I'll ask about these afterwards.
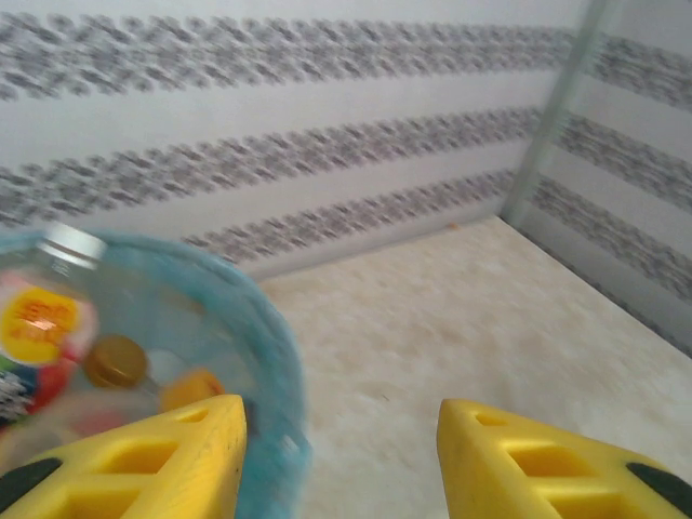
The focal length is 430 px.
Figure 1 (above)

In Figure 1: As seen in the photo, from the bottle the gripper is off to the right.
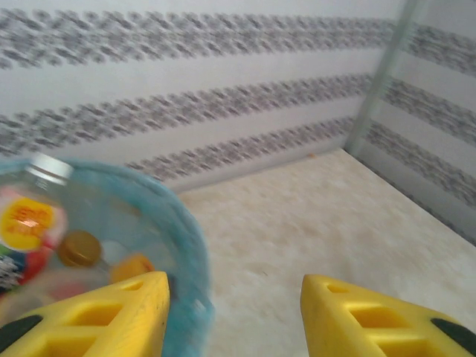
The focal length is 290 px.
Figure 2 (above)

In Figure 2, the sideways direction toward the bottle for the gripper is left.
